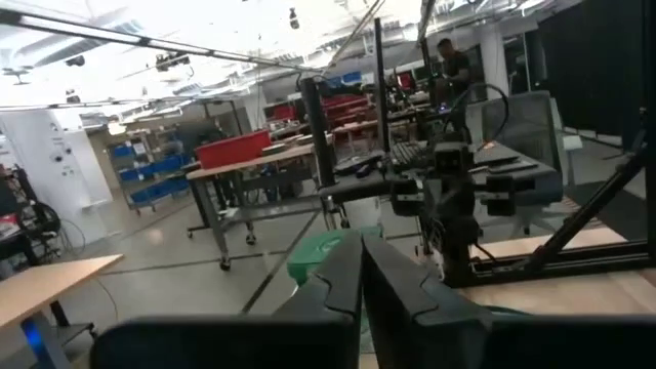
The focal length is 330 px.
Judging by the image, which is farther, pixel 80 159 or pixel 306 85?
pixel 80 159

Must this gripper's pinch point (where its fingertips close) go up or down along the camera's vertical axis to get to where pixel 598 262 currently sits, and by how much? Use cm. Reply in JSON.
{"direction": "down", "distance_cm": 12.7}

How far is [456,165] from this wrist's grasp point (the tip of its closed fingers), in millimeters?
482

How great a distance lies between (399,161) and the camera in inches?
46.02

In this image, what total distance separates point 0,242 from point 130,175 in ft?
11.429

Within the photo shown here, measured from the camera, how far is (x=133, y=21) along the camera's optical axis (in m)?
3.477

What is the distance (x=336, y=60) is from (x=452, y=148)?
196.88 inches

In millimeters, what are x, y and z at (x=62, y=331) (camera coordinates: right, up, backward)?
(-1976, -1057, -2415)

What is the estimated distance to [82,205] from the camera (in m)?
4.768

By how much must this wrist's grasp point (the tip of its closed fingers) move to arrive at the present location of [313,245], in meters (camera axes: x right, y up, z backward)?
(-0.043, -0.088, -0.507)

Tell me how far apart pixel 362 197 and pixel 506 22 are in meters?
4.819

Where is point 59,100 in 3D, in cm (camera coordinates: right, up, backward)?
(-365.5, 117.1, -443.0)

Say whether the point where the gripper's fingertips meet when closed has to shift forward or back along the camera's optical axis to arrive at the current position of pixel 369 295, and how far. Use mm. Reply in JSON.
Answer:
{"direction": "back", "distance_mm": 22}

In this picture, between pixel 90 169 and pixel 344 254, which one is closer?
pixel 344 254

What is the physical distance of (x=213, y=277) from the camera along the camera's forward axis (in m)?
3.109

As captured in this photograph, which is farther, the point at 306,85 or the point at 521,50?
the point at 521,50

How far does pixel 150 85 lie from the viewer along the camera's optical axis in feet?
16.059

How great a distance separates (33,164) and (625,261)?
18.958 feet

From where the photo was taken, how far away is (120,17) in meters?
3.387

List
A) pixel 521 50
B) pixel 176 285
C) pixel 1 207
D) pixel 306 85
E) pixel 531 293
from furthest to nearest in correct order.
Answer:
pixel 521 50 → pixel 176 285 → pixel 1 207 → pixel 306 85 → pixel 531 293

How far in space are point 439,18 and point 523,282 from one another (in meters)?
4.843

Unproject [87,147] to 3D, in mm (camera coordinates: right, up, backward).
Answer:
(-3611, 604, -4881)

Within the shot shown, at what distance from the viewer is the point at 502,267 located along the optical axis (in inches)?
27.72

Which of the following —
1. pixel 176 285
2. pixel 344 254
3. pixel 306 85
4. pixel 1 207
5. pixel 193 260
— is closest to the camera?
pixel 344 254

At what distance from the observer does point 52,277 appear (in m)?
1.682

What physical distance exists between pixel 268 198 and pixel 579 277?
3.306 meters

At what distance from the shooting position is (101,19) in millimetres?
3271
